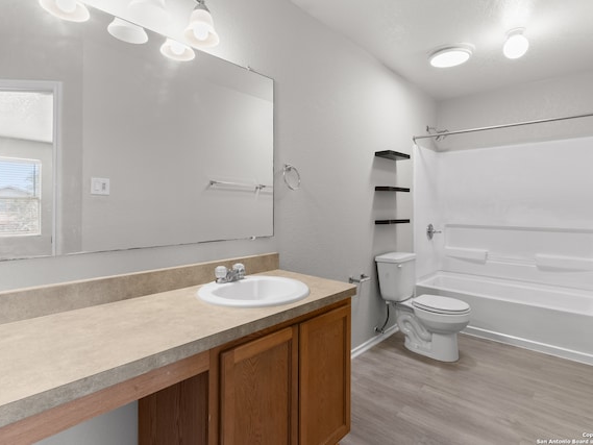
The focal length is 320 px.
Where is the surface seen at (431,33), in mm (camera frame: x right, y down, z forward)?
(1007, -1404, 2421)

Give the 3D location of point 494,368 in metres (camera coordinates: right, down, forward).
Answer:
(1.49, 1.10, 2.46)

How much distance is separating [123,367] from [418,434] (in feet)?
5.41

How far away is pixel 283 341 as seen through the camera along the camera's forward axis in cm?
123

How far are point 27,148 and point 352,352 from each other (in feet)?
7.96

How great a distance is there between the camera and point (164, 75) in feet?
4.83

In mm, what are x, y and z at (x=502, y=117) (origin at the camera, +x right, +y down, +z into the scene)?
(2235, -1140, 3533)

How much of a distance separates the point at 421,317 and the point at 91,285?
2312 millimetres

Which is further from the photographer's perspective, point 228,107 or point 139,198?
point 228,107

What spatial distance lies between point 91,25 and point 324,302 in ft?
4.77

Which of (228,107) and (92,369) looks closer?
(92,369)

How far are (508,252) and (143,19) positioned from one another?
12.8 ft

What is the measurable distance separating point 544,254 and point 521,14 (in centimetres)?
234

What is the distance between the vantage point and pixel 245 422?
1.09 m

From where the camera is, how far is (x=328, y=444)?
1450mm

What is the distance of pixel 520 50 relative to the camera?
2377mm

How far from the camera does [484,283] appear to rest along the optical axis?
366 centimetres

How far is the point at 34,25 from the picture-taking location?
1.14 meters

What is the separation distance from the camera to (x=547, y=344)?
8.93ft

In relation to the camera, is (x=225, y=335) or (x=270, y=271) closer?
(x=225, y=335)

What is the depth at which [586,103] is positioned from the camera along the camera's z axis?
311cm

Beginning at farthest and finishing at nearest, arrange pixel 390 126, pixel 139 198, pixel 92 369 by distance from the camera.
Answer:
pixel 390 126 → pixel 139 198 → pixel 92 369

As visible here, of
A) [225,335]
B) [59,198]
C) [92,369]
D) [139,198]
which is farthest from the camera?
[139,198]
